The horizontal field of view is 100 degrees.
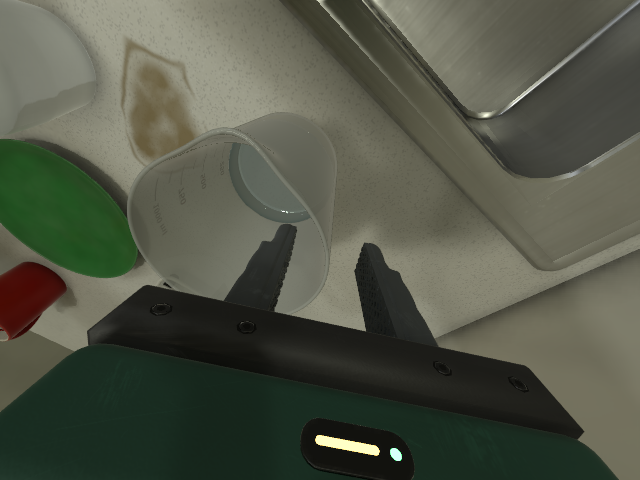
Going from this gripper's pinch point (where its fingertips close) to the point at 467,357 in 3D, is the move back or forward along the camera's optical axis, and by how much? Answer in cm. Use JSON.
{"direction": "back", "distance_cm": 11.0}

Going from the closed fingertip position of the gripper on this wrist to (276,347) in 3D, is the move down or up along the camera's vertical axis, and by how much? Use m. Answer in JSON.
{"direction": "down", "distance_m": 0.018}

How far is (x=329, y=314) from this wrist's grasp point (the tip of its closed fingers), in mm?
238

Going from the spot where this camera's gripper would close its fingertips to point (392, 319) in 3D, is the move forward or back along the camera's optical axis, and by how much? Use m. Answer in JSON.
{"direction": "back", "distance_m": 0.081}

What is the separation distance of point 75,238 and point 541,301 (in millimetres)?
606

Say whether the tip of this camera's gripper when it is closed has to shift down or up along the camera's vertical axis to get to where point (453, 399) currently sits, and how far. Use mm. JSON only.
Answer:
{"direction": "down", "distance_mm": 29}

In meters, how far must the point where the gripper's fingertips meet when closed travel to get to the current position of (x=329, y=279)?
0.179

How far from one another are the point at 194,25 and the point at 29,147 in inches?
9.15

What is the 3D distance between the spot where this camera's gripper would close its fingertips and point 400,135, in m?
0.134

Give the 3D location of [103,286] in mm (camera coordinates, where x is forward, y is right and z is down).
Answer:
(444, -355, 76)

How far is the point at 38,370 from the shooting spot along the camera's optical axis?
4.734ft

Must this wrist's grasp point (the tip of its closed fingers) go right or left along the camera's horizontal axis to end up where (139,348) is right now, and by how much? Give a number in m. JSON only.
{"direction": "left", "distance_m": 0.042}

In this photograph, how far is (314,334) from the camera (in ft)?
0.228

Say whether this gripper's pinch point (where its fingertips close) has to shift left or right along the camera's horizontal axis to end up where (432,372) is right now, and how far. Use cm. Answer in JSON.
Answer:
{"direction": "right", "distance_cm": 2.3}

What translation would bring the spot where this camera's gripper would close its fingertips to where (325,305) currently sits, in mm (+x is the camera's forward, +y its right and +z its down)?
(204, 3, 87)

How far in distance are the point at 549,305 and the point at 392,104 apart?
283 mm

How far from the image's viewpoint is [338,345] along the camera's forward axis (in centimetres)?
6.8

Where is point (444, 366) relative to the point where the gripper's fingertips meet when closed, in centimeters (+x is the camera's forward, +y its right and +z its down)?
(-11.6, 2.7, 2.6)

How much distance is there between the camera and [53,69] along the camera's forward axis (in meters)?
0.209

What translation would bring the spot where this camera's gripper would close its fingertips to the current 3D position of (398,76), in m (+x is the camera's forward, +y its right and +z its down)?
(0.030, 0.058, -0.137)
